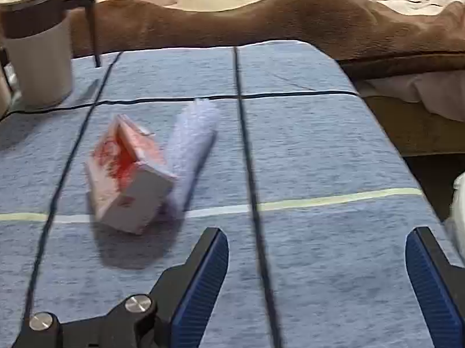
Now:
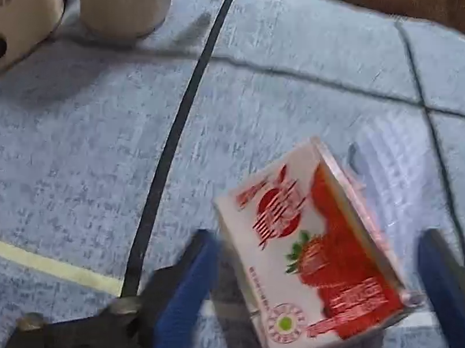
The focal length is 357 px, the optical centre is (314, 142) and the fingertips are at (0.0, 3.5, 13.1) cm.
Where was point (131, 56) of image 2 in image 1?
[53, 113]
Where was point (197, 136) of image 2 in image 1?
[88, 143]
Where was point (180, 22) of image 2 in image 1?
[81, 88]
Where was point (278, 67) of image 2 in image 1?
[138, 98]
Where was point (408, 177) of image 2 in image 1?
[189, 131]
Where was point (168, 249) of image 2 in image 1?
[69, 195]
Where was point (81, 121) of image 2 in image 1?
[27, 151]
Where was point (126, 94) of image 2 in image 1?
[51, 133]
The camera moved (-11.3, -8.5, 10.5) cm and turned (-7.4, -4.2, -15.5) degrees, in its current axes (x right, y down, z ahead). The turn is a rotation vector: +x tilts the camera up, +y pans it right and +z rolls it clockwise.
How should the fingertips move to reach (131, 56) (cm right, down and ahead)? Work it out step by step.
Same point in image 1: (53, 113)
Lens distortion: too large to triangulate
Estimated depth ≈ 21.0 cm
Right of the camera ≈ -12.2 cm
Down from the camera ≈ -5.7 cm
From the fingertips = (right, down, depth) - fingertips = (-12.2, -5.7, 21.0) - (0.0, 3.5, 13.1) = (-12.2, -9.2, 7.9) cm
Between the fingers? no
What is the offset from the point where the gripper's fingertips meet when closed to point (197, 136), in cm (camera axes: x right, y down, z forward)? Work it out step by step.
Same point in image 1: (88, 143)
Lens distortion: too large to triangulate
Estimated depth ≈ 18.3 cm
Right of the camera ≈ -6.3 cm
Down from the camera ≈ -0.3 cm
From the fingertips = (right, down, depth) - fingertips = (-6.3, -0.3, 18.3) - (0.0, 3.5, 13.1) = (-6.3, -3.8, 5.2) cm
Between the fingers? no
